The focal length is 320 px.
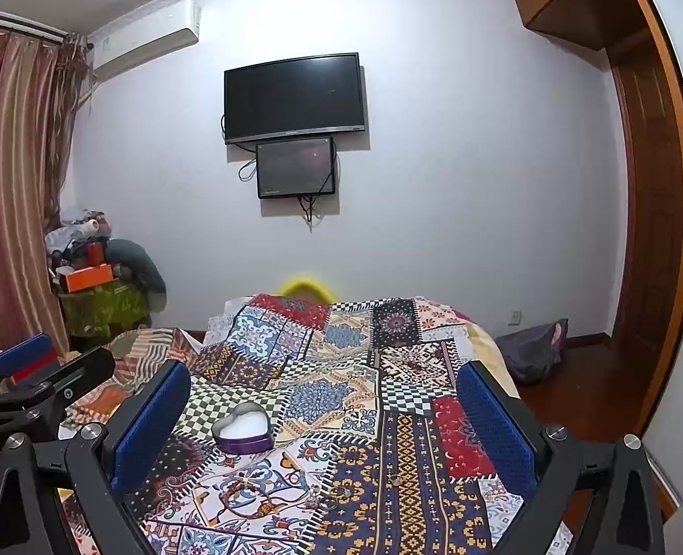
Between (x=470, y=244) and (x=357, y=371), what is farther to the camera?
(x=470, y=244)

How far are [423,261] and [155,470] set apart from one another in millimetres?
1507

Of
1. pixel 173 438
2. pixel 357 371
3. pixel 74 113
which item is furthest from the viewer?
pixel 74 113

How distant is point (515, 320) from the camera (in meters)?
1.676

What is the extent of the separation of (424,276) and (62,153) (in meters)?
2.557

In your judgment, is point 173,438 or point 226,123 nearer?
point 173,438

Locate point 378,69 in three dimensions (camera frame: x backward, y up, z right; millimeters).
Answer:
(-1391, 1083, 212)

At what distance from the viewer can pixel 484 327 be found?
170.0 centimetres

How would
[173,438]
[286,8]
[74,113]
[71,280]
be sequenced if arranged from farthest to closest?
[74,113]
[286,8]
[71,280]
[173,438]

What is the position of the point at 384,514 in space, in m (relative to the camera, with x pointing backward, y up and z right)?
(-0.264, -0.251, 0.050)

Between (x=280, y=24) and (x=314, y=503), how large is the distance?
2.006 m

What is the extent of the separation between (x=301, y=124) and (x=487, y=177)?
99.8 cm

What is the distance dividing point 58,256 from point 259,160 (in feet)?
4.411

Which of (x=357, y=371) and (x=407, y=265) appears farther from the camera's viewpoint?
(x=407, y=265)

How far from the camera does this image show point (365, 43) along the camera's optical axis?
135.3 cm

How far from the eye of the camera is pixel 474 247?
1.585m

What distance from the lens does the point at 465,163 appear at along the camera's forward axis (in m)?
1.482

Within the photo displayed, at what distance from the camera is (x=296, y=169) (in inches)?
58.40

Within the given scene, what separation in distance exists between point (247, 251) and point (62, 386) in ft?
5.362

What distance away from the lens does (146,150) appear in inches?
61.20

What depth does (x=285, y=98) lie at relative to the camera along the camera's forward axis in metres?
1.400

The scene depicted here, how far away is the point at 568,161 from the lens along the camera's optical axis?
4.625 ft

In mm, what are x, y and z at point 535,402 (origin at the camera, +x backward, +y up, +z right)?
(-1268, -616, 973)
